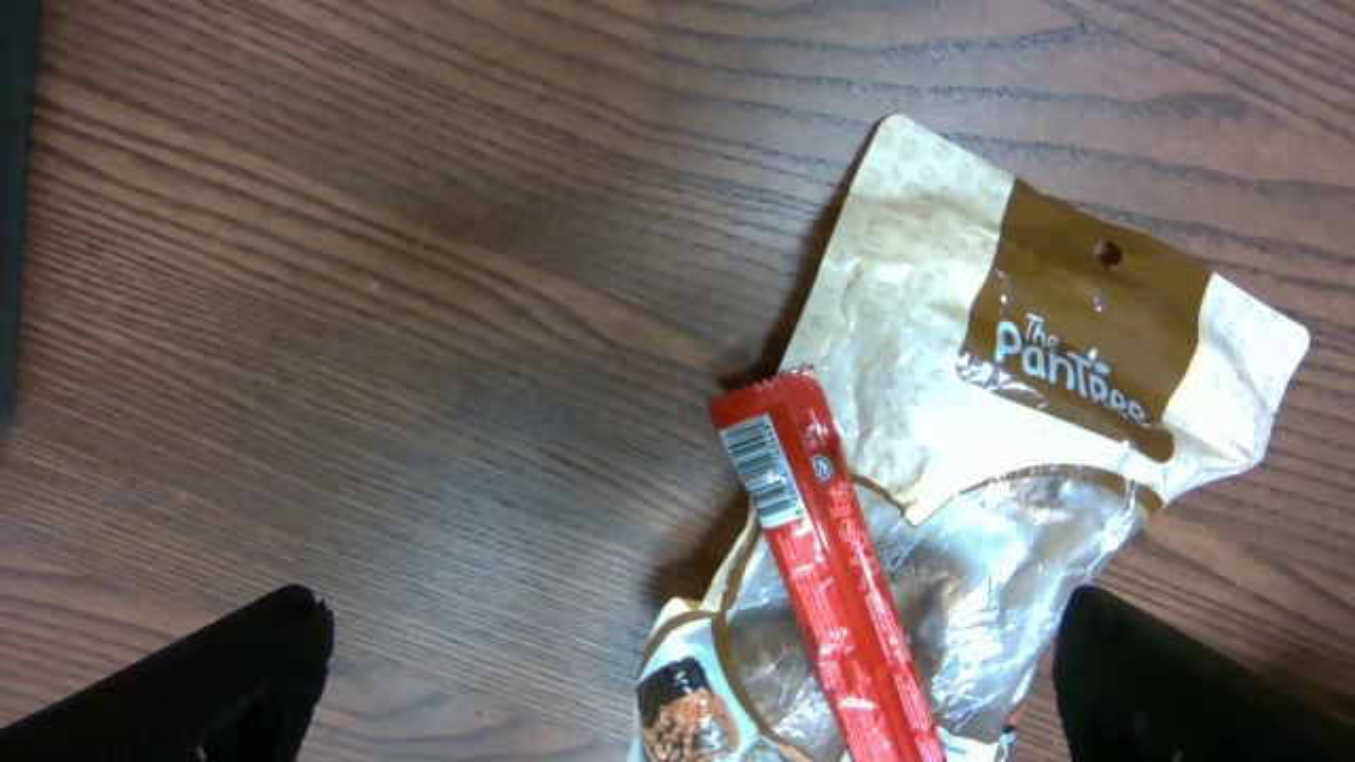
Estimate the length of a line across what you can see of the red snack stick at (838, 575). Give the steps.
Actual size ≈ 2.7 cm
Edges: (790, 595), (876, 561)
Size in the image = √((876 - 790)² + (595 - 561)²) = 92 px
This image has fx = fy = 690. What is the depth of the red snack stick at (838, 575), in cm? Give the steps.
Distance = focal length × actual size / size in the image = 690 × 2.7 / 92 = 20.3 cm
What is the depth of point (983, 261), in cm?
19.4
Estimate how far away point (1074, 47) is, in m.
0.191
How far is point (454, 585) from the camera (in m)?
0.241
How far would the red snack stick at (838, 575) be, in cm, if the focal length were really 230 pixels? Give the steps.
Distance = focal length × actual size / size in the image = 230 × 2.7 / 92 = 6.8 cm
